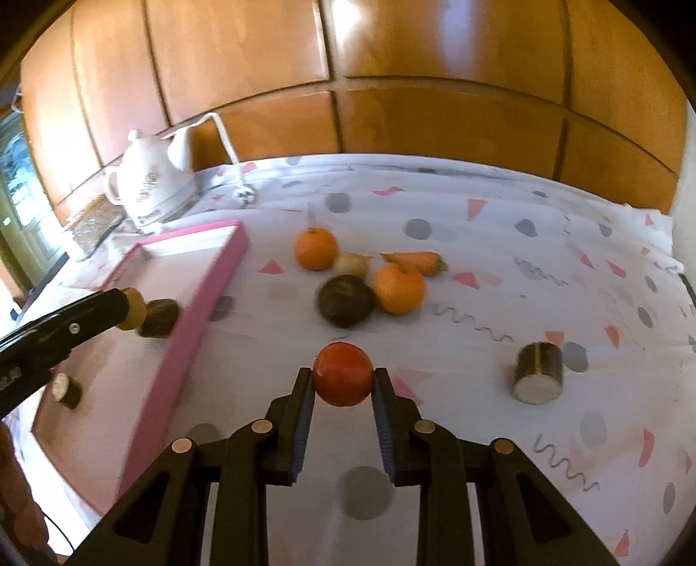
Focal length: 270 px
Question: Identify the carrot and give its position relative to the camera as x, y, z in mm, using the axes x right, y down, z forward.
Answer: (73, -34, 215)

